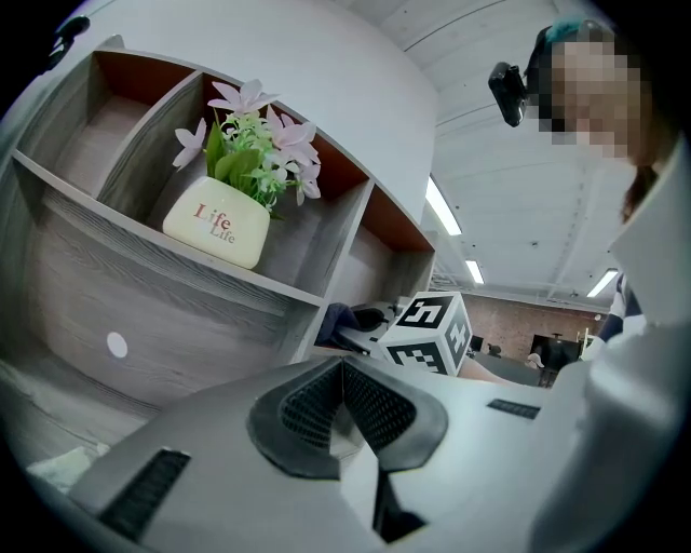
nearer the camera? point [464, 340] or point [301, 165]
Point [464, 340]
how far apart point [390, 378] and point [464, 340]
About 129 mm
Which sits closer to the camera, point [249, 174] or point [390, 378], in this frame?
Point [390, 378]
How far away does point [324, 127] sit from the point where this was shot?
About 324 mm
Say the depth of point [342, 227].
About 247 mm
